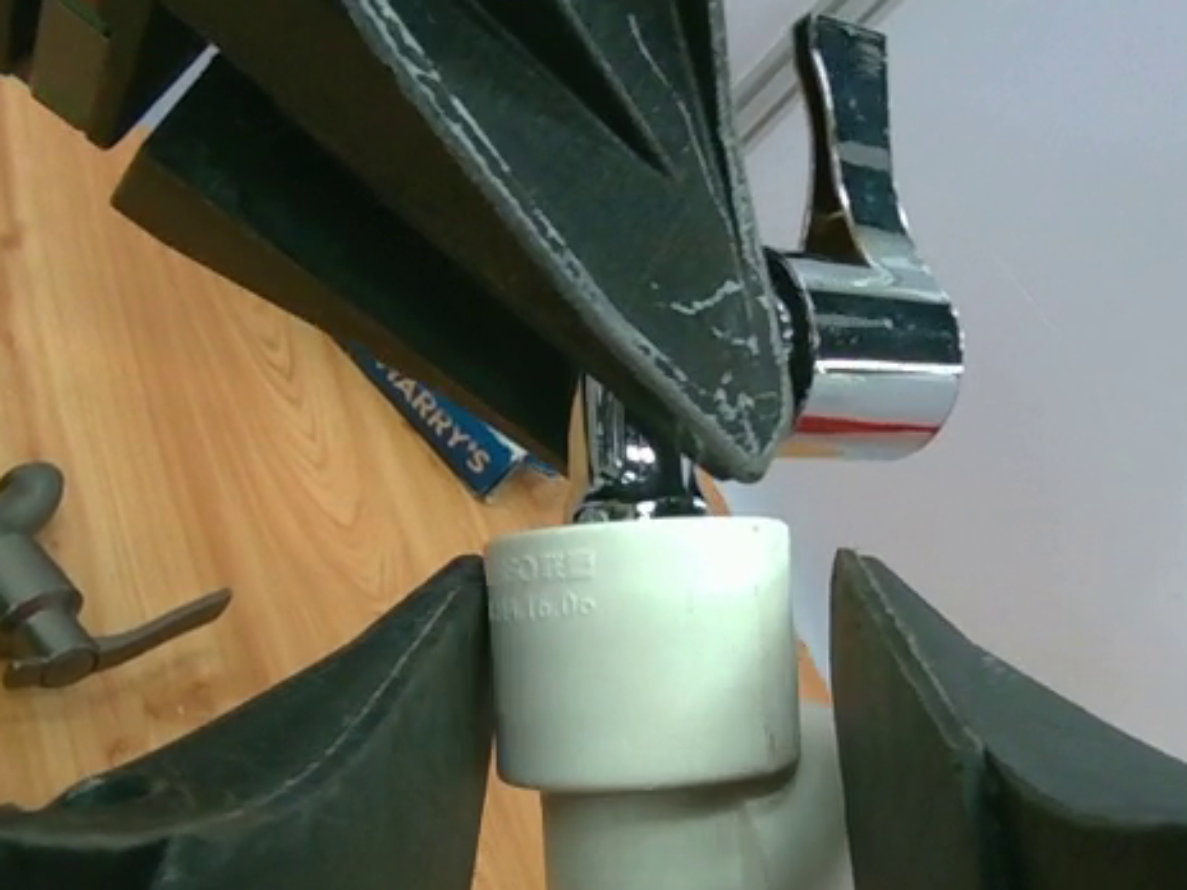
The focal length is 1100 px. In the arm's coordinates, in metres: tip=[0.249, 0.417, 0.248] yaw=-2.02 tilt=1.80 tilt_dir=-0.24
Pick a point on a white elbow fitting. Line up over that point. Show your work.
White elbow fitting: pixel (661, 732)
Where the gripper would land: (617, 589)
Gap right in the image ≈ -0.001 m
Gap up in the image ≈ -0.034 m
Image right, in the arm's axes = (cos(yaw), sin(yaw)) = (cos(-2.02), sin(-2.02)) = (-0.434, -0.901)
Image up, in the arm's axes = (-sin(yaw), cos(yaw)) = (0.901, -0.434)
Move = gap right × image right + gap up × image up = -0.001 × (-0.434, -0.901) + (-0.034) × (0.901, -0.434) = (-0.030, 0.016) m
Target = tip + move = (0.249, 0.417) + (-0.030, 0.016) = (0.219, 0.433) m
Distance to move = √((-0.030)² + 0.016²) = 0.034 m
Lined up already (within 0.02 m)? 0.034 ≥ 0.02, so no
